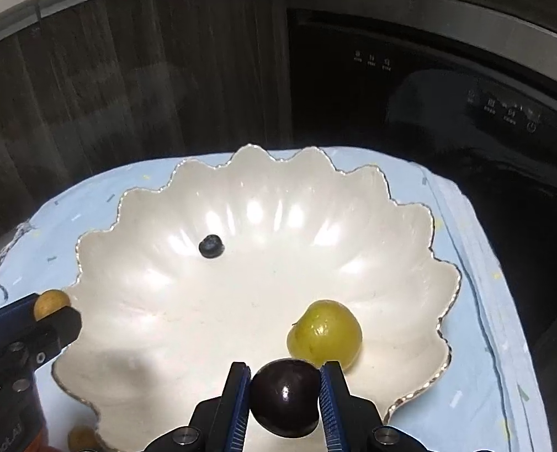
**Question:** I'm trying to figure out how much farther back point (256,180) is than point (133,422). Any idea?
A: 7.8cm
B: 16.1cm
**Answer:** B

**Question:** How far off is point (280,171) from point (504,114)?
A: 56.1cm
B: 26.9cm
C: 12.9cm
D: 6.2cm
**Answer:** B

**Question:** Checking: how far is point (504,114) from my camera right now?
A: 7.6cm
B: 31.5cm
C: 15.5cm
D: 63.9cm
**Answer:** B

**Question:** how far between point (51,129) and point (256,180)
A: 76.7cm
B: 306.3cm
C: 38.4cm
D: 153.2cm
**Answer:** C

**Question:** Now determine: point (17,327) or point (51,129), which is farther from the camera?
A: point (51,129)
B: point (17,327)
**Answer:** A

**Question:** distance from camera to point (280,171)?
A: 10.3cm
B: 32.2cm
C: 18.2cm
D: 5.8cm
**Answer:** B

